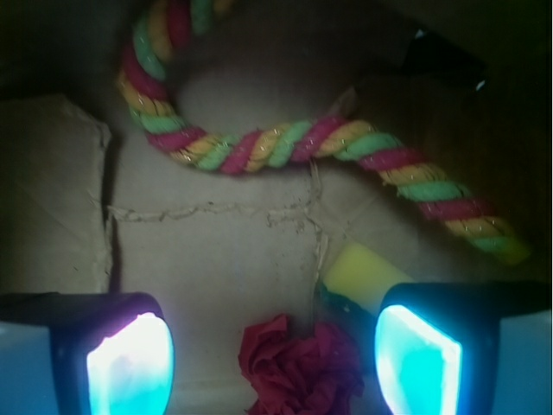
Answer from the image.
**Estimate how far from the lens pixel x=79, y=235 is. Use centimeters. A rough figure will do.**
14 cm

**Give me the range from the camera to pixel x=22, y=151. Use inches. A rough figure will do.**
5 in

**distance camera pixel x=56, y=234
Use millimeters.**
137 mm

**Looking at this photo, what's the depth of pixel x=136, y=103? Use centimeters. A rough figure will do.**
11 cm

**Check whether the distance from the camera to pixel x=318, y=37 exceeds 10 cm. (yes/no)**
yes

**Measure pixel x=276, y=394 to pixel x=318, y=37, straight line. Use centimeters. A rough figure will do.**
17 cm

